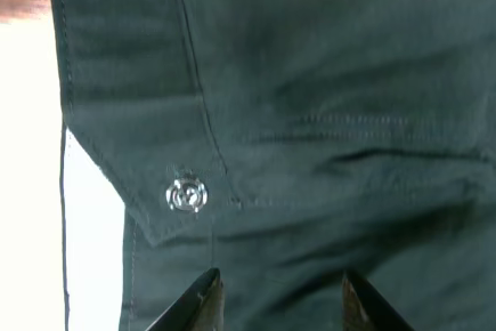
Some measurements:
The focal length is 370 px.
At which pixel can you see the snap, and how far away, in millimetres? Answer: (188, 194), 161 mm
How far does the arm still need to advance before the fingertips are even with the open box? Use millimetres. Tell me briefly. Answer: I'd need a view that shows the open box, and this one doesn't.
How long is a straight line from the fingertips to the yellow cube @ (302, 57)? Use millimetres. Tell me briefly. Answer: I don't see any yellow cube in this image.
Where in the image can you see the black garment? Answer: (399, 121)
